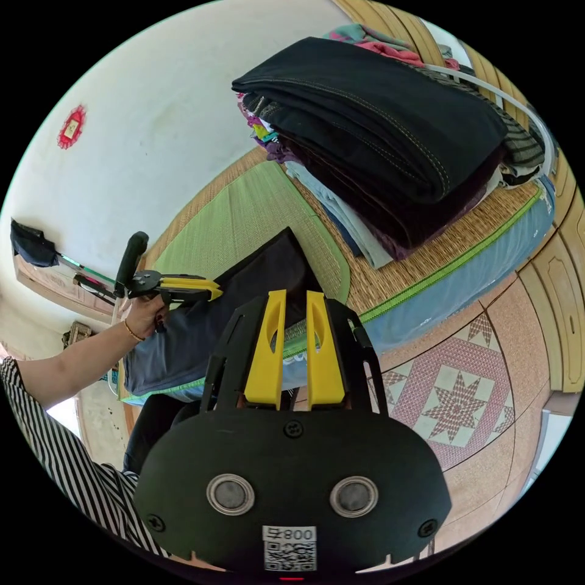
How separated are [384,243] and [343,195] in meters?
0.101

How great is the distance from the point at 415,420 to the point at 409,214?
92.6cm

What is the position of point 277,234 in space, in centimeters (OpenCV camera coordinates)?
(-4.1, -14.3, 38.4)

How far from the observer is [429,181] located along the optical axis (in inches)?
3.87

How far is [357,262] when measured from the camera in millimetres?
293

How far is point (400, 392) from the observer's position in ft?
2.154

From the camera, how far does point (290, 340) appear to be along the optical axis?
0.297m

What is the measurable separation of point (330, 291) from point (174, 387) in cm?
53.3

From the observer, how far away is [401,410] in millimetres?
623

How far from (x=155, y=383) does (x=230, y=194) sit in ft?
2.669

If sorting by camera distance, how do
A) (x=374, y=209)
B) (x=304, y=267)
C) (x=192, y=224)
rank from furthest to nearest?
(x=192, y=224), (x=304, y=267), (x=374, y=209)

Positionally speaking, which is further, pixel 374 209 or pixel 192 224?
pixel 192 224

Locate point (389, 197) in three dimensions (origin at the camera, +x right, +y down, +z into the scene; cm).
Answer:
(11.0, -11.5, 16.2)

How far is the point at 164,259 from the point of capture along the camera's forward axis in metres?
0.781

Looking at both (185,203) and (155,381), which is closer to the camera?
(155,381)

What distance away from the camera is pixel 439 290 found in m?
0.223

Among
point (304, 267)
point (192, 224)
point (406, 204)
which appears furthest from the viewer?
point (192, 224)

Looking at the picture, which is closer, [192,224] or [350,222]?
[350,222]

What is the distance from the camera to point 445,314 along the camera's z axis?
0.881 ft

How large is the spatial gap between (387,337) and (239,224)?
0.525 metres

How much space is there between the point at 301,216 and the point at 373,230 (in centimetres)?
21.4

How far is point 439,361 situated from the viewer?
1.989 ft

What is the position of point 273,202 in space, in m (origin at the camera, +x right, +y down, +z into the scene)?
(-0.067, -0.287, 0.475)
